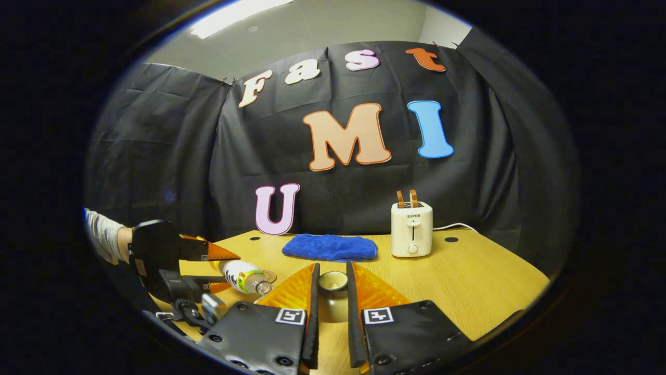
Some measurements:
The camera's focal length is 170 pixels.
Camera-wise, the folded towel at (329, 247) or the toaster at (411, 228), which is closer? the toaster
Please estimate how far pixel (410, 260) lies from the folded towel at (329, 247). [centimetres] 27.0 centimetres
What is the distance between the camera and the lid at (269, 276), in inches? 14.8 inches
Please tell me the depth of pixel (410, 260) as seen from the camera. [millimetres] 417 millimetres
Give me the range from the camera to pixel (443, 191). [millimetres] 581 millimetres
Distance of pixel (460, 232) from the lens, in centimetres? 53.1 centimetres
